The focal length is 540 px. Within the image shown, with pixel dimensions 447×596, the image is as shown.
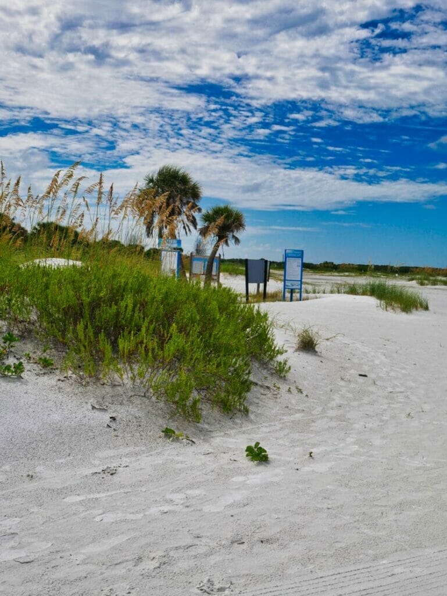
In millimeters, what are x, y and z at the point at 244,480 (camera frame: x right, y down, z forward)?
(157, 1369, 4090)

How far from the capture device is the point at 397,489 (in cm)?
414

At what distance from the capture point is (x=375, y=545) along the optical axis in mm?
3248

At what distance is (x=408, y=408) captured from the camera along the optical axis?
22.5ft

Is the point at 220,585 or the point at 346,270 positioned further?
the point at 346,270

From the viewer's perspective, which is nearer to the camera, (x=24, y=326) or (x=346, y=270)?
(x=24, y=326)

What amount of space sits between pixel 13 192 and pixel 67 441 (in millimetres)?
5537

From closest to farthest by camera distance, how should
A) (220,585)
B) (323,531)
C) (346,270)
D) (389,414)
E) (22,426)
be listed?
(220,585)
(323,531)
(22,426)
(389,414)
(346,270)

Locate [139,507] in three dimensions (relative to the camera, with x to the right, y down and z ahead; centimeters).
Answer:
(-55, 138, 359)

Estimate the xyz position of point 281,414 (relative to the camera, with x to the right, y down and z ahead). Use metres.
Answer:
(0.65, 1.30, 6.07)

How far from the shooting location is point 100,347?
5.58 m

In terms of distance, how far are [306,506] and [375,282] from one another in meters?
17.7

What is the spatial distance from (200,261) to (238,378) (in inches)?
556

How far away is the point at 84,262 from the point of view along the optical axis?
7094mm

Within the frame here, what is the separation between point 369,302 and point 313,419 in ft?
34.6

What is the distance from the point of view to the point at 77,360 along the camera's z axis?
5695 millimetres

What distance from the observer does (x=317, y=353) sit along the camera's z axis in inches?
342

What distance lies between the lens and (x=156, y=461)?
14.4 ft

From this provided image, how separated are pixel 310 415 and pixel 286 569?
333cm

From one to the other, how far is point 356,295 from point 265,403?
1280cm

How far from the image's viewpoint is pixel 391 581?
9.51ft

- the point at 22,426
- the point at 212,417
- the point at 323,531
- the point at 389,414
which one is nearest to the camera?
the point at 323,531

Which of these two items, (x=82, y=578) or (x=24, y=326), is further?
(x=24, y=326)
